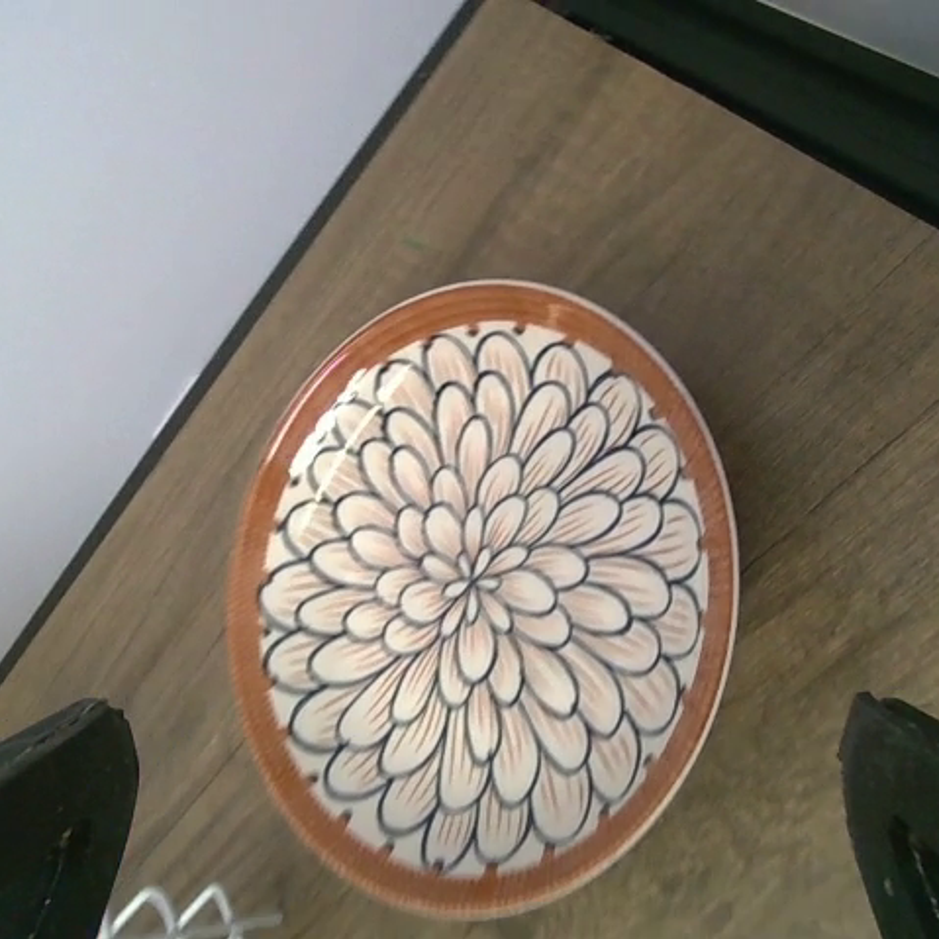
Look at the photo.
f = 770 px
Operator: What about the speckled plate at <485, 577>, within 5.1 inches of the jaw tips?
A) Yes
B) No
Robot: B
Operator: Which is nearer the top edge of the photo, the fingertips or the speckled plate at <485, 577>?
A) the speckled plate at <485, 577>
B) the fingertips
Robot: A
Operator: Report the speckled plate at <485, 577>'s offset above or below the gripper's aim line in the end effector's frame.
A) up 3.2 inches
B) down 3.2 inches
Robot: B
